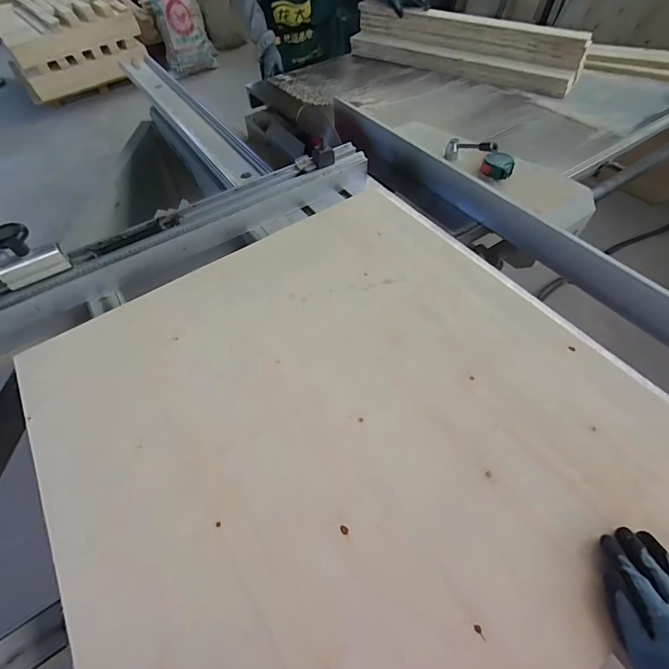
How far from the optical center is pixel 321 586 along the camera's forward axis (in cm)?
42.3

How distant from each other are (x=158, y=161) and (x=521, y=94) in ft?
4.934

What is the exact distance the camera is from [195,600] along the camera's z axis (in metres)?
0.424

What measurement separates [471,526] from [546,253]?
20.85 inches

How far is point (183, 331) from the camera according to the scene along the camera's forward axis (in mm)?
647

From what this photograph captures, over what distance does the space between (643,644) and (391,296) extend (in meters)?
0.525

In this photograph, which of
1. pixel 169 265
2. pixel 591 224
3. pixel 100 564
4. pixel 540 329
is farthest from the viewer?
pixel 591 224

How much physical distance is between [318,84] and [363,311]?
964 millimetres

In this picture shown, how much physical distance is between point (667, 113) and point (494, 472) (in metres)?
1.108

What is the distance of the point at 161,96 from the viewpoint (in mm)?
1415

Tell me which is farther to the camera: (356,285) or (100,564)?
(356,285)

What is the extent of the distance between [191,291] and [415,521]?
537 mm

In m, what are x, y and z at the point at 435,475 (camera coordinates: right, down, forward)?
(0.137, 0.192, 0.491)

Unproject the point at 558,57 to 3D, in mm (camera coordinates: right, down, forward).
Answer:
(633, -783, 1023)

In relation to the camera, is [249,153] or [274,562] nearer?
[274,562]

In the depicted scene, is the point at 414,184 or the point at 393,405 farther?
the point at 414,184

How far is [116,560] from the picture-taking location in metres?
0.450

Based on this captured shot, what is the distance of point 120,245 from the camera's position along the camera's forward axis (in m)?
0.712

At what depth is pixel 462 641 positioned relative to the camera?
15.51 inches

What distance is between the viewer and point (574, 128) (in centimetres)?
93.7

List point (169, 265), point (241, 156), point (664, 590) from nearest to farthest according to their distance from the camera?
1. point (664, 590)
2. point (169, 265)
3. point (241, 156)

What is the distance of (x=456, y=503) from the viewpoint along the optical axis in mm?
470

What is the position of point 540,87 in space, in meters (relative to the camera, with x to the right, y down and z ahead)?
(0.580, -0.696, 1.022)
